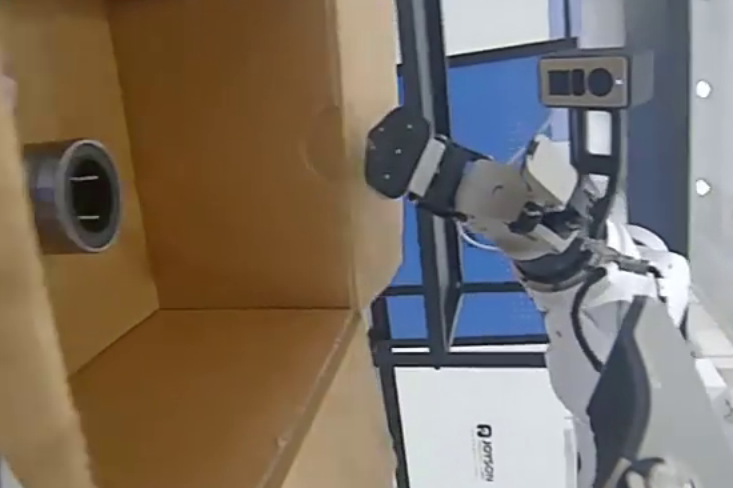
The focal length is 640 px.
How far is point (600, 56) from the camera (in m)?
0.39
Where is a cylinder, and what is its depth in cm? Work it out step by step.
Pixel: (67, 219)
Edges: (73, 140), (73, 252)
Span in the image = 252 − 140 = 112 px
True span ≈ 4.8 cm
Depth = focal length × true span / span in the image = 640 × 4.8 / 112 = 27.4 cm
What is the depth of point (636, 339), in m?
0.11
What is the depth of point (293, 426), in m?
0.30
